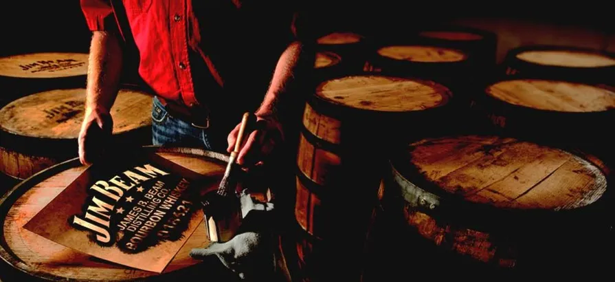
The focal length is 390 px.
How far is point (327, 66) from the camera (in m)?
2.846
